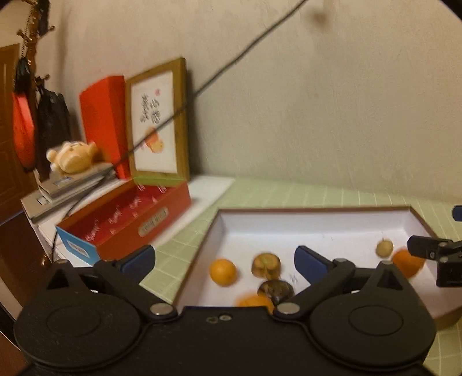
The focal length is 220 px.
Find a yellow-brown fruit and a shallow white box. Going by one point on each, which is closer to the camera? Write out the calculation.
Yellow-brown fruit: pixel (266, 264), depth ≈ 24.4 cm
Shallow white box: pixel (289, 223), depth ≈ 32.1 cm
Depths: 24.4 < 32.1
Closer to the camera: yellow-brown fruit
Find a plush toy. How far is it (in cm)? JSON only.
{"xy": [72, 158], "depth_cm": 58.2}
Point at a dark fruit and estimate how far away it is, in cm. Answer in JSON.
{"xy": [276, 289], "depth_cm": 20.8}
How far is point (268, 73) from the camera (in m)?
0.435
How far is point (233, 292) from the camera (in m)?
0.238
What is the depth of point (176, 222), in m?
0.404
